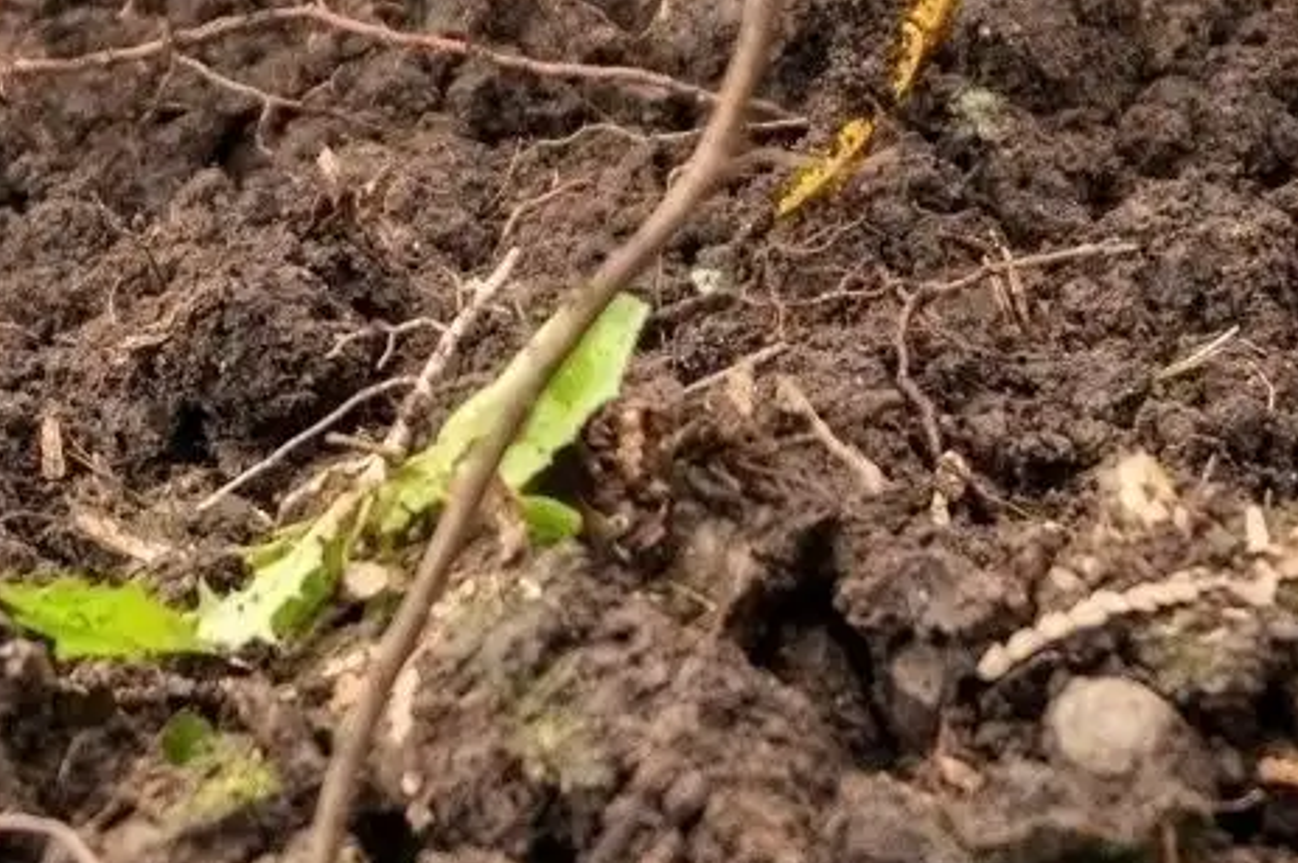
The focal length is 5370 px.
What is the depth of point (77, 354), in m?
0.71
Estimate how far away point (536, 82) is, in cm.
76.0
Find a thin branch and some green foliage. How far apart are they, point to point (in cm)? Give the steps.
Thin branch: at (503, 435), depth ≈ 61.2 cm
Green foliage: at (340, 525), depth ≈ 65.5 cm
Offset in the image plane ≈ 2.5 cm
Depth offset = 65.5 - 61.2 = 4.3 cm
Distance = √(offset in the image plane² + depth offset²) = √(2.5² + 4.3²) = 5.0 cm
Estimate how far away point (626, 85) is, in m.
0.75
